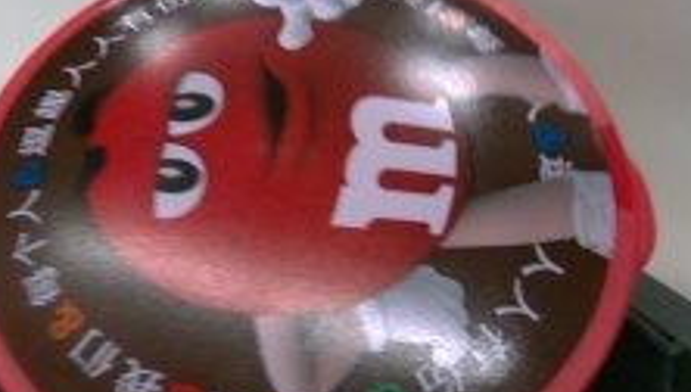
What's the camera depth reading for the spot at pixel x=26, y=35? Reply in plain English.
From where the picture was taken, the spot at pixel x=26, y=35 is about 13.8 cm away.
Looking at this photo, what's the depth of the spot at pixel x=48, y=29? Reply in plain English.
The spot at pixel x=48, y=29 appears at a camera distance of 13.5 cm.
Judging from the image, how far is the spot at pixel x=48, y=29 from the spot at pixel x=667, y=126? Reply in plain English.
Between the spot at pixel x=48, y=29 and the spot at pixel x=667, y=126, the distance is 11.5 cm.
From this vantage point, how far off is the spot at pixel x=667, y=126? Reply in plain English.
Along the camera's viewing axis, the spot at pixel x=667, y=126 is 11.4 cm out.
